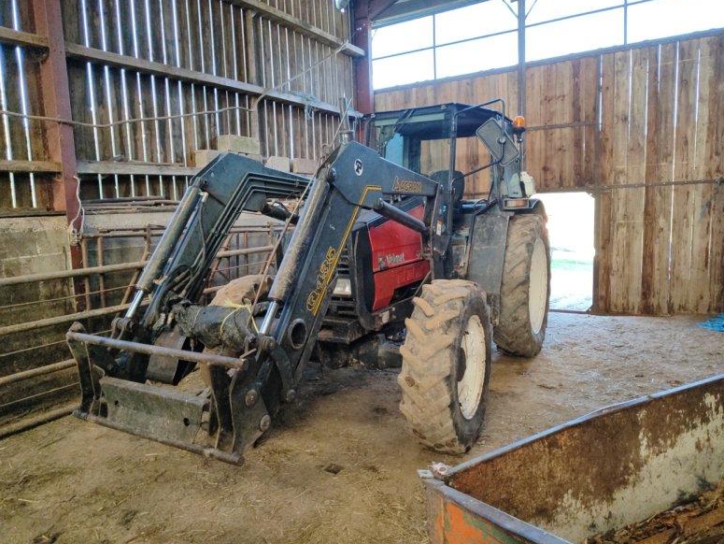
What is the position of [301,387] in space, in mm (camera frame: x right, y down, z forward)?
(-544, 1033, 4652)

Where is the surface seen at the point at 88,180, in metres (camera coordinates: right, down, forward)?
(-2.85, -0.95, 5.40)

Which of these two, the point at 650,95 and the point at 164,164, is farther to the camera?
the point at 650,95

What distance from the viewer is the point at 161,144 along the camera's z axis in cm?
624

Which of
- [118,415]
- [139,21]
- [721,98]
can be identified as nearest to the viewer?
[118,415]

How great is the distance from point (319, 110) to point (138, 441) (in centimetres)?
636

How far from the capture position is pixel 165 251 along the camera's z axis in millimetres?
3211

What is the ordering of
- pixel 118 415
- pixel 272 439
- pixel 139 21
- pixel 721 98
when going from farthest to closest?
pixel 721 98 > pixel 139 21 > pixel 272 439 > pixel 118 415

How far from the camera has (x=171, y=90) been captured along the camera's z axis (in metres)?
6.30

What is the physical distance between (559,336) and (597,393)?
2.08 m

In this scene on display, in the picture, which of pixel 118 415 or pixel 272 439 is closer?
pixel 118 415

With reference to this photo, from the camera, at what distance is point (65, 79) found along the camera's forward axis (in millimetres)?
4820

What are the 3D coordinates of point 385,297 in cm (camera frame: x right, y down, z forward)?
(18, 20, 410)

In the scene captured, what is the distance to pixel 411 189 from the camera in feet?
12.6

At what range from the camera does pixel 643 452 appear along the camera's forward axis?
2.43m

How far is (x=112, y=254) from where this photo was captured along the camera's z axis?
16.9ft

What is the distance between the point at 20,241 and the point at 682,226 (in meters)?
8.08

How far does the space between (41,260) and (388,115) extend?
3374 mm

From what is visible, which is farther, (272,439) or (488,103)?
(488,103)

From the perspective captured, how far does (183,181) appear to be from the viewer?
6363mm

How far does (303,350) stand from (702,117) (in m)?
7.04

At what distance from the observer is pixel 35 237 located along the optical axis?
180 inches

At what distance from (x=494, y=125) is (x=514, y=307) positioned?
1.68m
